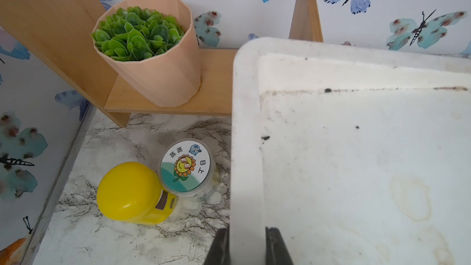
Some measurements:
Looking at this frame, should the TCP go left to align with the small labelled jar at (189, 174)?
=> yes
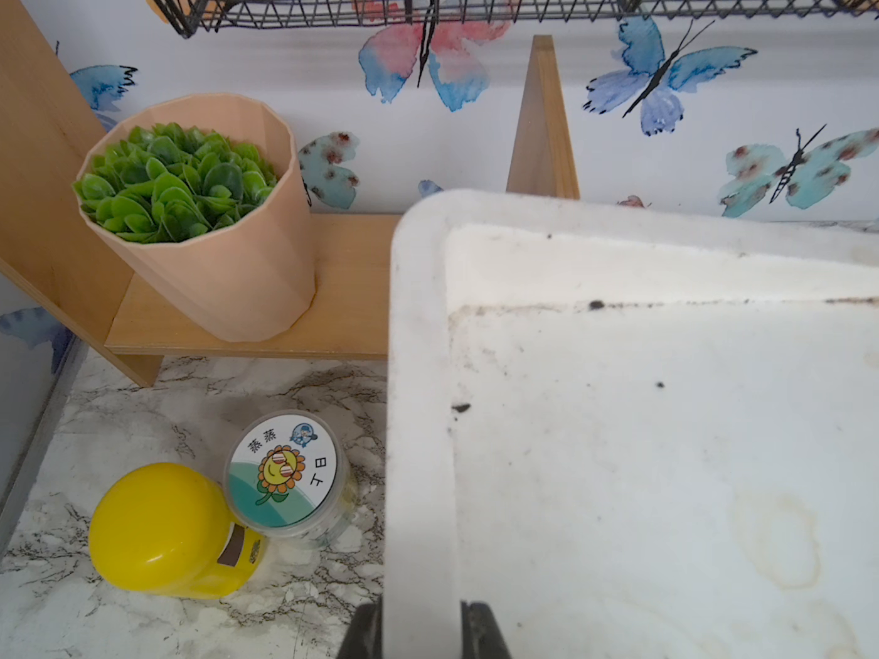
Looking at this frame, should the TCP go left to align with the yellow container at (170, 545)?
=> yes
